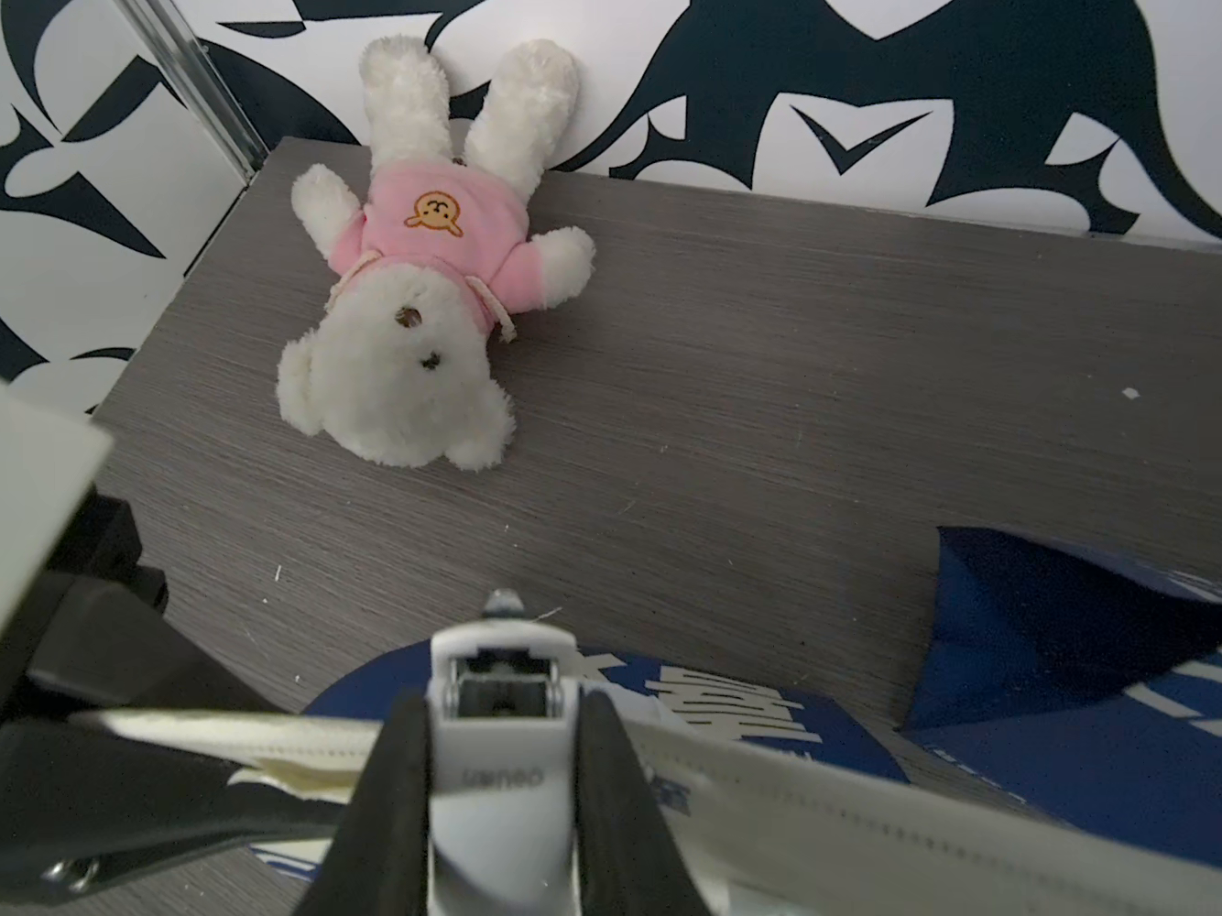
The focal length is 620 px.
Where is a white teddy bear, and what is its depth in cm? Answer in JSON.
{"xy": [425, 293], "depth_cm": 37.0}
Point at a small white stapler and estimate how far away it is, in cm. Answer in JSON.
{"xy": [500, 757], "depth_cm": 7.7}
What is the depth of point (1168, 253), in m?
0.384
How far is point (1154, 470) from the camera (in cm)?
33.2
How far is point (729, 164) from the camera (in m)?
0.489
